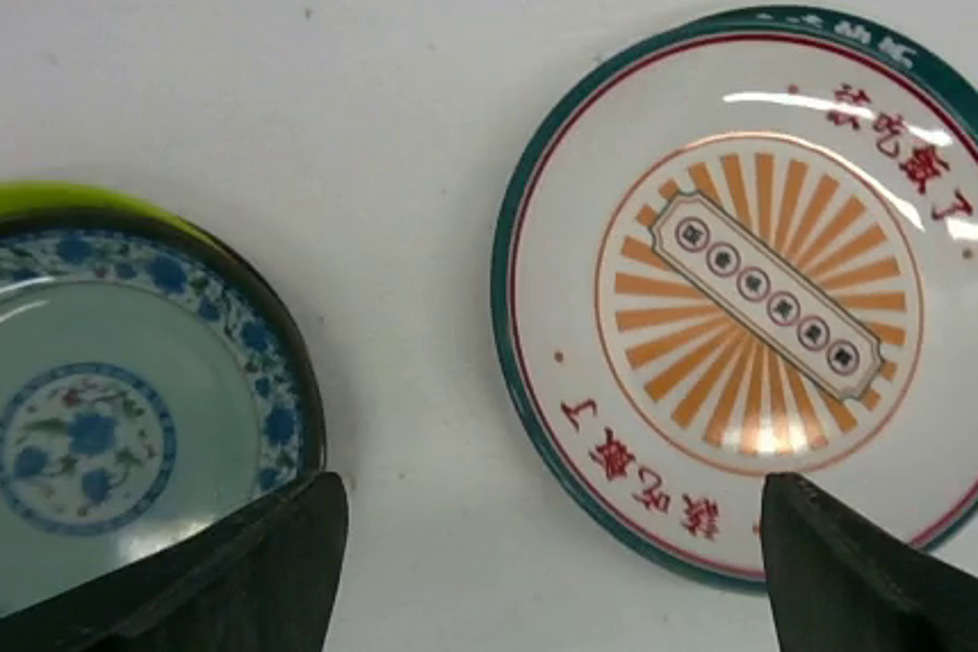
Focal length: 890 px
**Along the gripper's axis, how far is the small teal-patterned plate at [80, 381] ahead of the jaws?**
9.2 cm

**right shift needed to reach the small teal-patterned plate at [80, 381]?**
no

